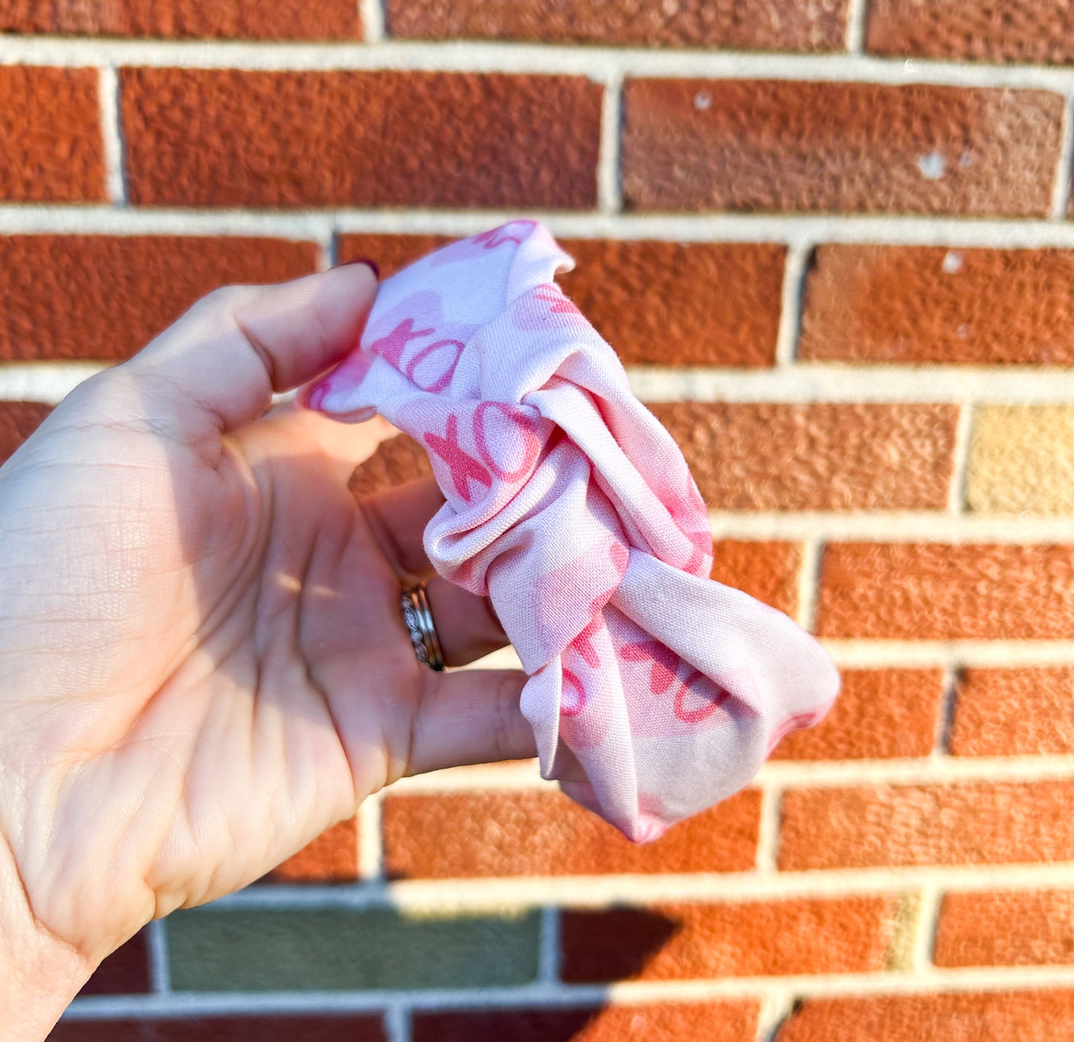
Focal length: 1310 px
How far off is the red brick at (360,140) from whoever took this picture? Measure in inches. Tell me briefly.
Answer:
21.2 in or so.
From the image, estimate how long the red brick at (360,140) really is. Measure in inches. Answer in a sentence.
Answer:
My estimate is 7.6 in.
